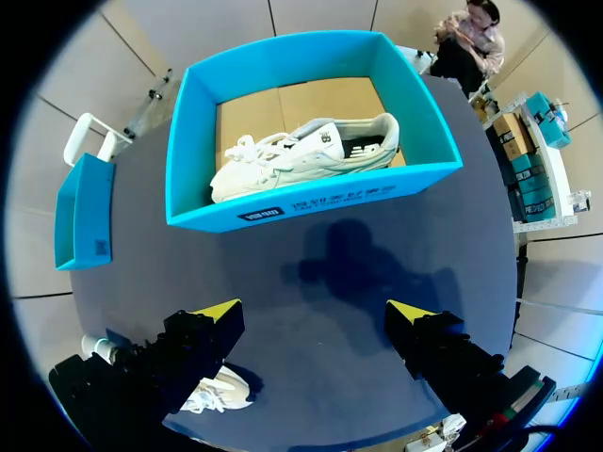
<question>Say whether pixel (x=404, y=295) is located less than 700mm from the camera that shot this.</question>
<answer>yes</answer>
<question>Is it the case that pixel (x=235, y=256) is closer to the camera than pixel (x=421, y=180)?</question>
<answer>no</answer>
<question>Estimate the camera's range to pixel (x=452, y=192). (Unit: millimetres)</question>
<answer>about 325mm</answer>
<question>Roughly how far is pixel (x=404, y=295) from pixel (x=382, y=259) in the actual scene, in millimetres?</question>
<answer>about 79mm</answer>
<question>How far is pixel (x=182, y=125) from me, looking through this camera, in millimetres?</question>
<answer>about 218mm</answer>
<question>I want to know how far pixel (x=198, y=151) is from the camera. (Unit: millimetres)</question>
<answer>about 269mm</answer>
